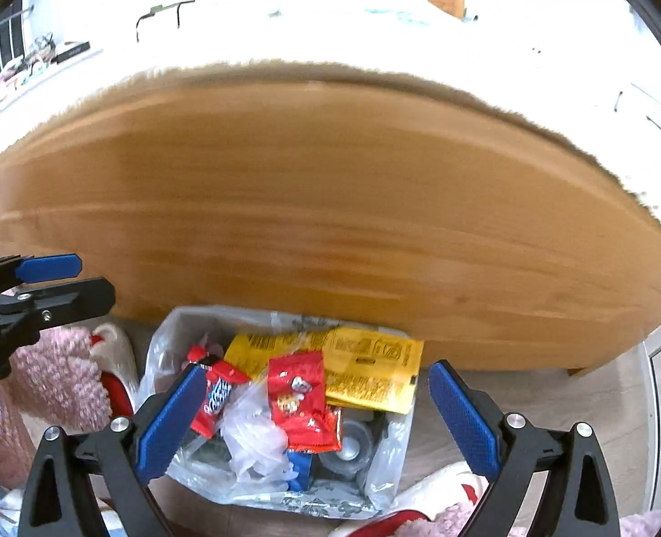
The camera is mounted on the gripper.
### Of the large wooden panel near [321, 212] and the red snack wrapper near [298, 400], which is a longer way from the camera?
red snack wrapper

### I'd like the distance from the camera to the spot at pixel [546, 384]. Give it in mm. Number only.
411

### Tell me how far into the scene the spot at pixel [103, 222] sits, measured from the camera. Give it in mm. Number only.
199

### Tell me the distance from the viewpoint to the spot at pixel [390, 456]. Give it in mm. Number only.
203

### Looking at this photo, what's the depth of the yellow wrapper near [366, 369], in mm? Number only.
245

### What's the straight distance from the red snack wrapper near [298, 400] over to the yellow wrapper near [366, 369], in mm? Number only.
71

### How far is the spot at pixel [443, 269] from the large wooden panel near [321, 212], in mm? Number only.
103

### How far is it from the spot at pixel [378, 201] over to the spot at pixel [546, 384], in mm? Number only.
556

